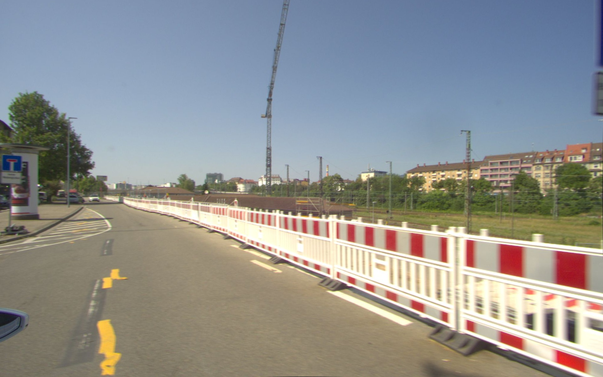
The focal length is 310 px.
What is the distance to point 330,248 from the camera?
28.2 feet

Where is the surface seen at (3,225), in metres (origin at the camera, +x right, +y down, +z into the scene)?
(-14.18, 1.42, 14.65)

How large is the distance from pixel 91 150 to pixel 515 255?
66215mm

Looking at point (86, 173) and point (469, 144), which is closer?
point (469, 144)

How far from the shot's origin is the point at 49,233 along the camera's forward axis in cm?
1273

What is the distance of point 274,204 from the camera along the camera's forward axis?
191ft

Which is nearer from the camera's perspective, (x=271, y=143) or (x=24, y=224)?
(x=24, y=224)

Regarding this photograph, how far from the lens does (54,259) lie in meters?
7.37

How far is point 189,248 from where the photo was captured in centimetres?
868

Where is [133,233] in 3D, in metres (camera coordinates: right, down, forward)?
(-6.77, 1.51, 12.39)

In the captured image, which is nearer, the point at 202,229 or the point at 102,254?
the point at 102,254

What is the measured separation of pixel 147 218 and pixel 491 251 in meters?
31.2

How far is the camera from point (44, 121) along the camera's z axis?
5041 cm

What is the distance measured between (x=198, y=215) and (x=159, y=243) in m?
5.30

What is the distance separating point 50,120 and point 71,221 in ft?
143

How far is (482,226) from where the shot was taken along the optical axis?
233ft

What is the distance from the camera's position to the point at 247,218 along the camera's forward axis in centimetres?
878

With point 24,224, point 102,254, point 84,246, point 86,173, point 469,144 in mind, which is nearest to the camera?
point 102,254

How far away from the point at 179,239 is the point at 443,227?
68.9 metres

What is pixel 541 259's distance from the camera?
25252mm

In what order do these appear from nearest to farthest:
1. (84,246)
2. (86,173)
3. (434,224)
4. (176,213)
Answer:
(84,246), (176,213), (86,173), (434,224)

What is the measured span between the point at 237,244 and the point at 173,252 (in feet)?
6.18

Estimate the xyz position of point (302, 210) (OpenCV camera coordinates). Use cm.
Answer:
(16, 247, 5021)
